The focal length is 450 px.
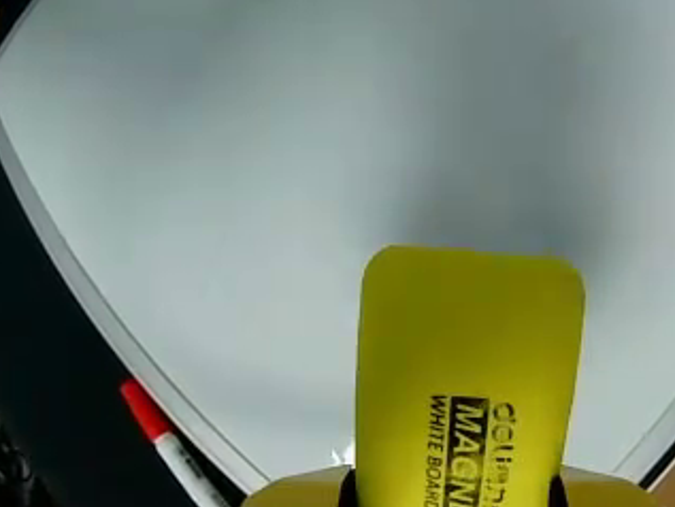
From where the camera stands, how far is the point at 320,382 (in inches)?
8.29

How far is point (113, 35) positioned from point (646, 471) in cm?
42.7

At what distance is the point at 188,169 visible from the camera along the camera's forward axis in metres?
0.24

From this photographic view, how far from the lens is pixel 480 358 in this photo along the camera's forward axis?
0.09m

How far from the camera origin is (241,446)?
8.63 inches

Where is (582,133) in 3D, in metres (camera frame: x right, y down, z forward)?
(0.115, -0.061, 0.188)

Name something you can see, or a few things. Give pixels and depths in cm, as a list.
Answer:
- yellow eraser [467, 373]: 9.0 cm

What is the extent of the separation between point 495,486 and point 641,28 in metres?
0.24

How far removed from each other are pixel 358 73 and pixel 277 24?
62 mm

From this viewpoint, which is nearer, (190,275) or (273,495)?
(273,495)

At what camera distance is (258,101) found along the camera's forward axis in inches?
9.03

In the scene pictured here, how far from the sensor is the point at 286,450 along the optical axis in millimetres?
213

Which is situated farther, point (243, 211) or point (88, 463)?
point (88, 463)

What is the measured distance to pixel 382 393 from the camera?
0.09 meters

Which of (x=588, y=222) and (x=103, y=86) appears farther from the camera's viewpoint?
(x=103, y=86)

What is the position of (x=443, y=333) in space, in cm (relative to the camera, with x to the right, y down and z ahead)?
(2.2, 1.7, 9.2)

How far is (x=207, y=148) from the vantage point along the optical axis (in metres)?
0.23

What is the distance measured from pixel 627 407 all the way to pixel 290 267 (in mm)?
179
